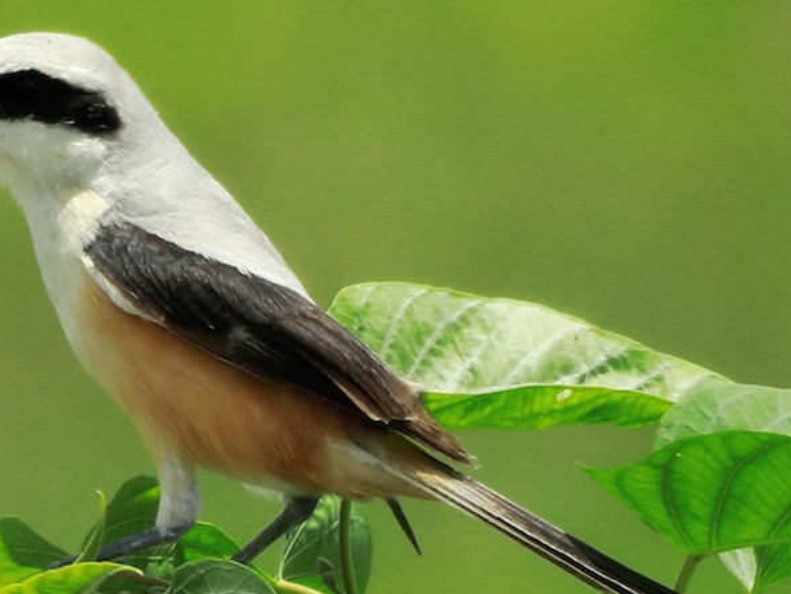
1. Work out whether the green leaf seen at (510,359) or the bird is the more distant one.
The bird.
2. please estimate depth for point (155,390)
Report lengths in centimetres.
62.7 centimeters.
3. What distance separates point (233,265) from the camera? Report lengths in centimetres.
62.3 centimeters.
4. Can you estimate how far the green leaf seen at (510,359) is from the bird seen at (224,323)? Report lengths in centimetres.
11.2 centimeters.
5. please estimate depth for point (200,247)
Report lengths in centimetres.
63.2 centimeters.
